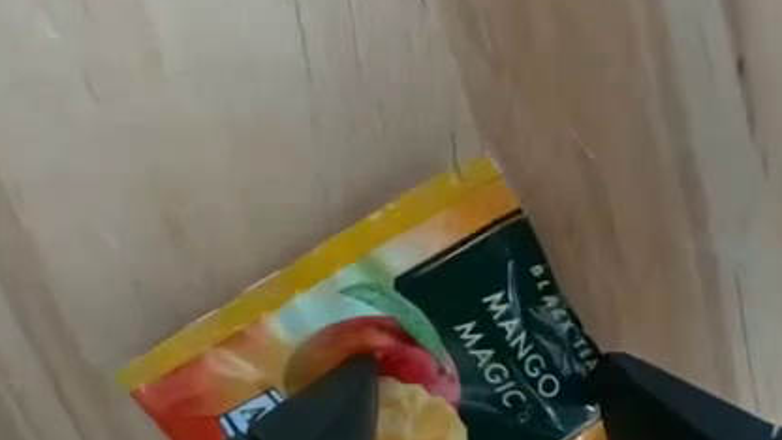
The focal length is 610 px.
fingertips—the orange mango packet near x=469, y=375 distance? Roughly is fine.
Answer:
0.01 m, roughly.
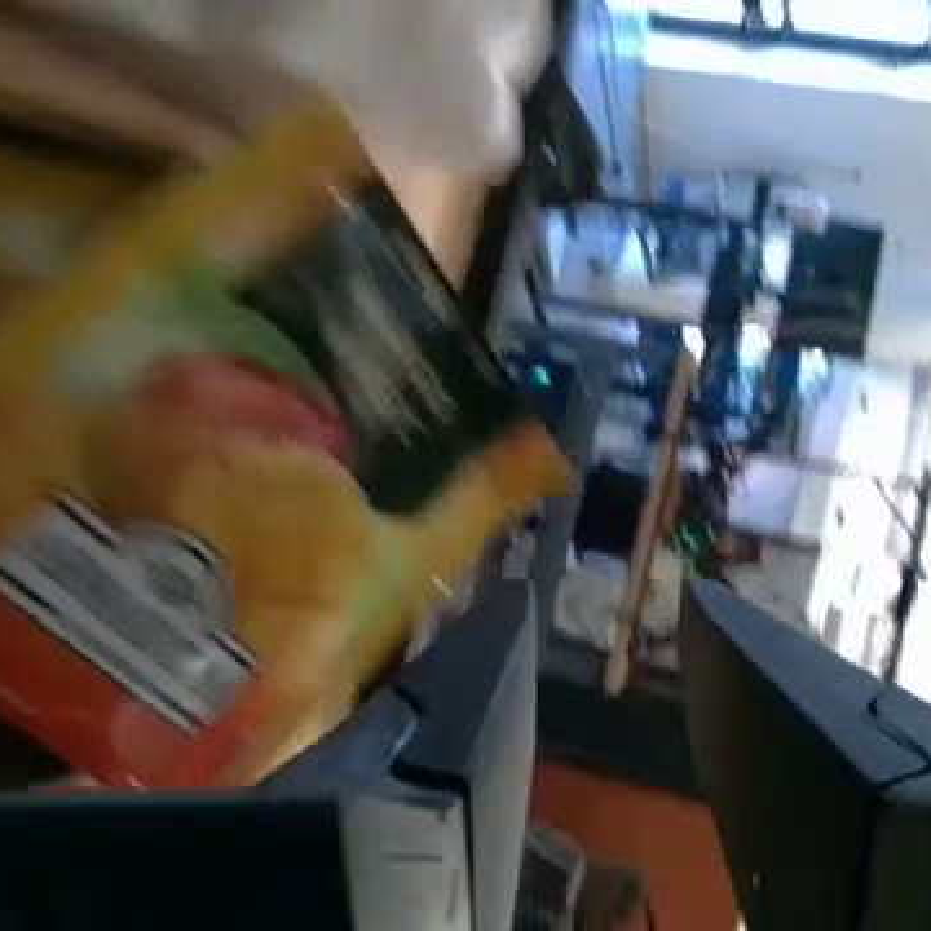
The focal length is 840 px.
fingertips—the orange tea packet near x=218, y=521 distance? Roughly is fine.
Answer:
0.05 m, roughly.
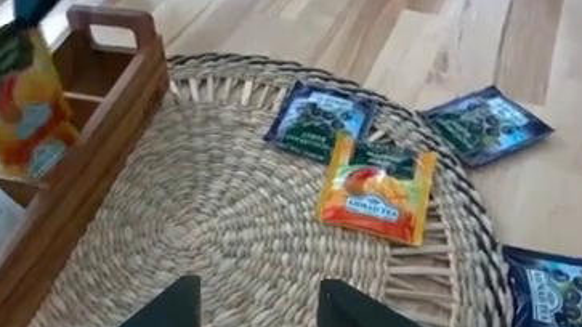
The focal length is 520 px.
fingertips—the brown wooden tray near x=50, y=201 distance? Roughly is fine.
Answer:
0.22 m, roughly.
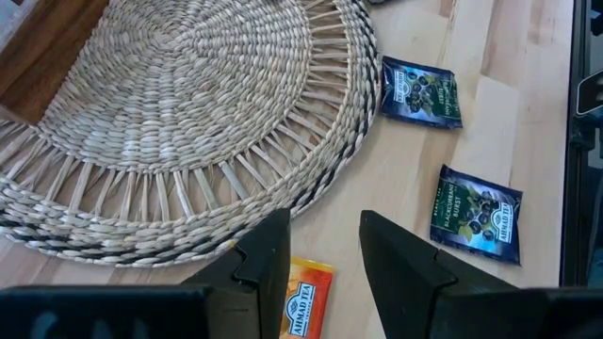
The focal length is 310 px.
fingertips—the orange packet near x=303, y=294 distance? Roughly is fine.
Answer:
0.13 m, roughly.
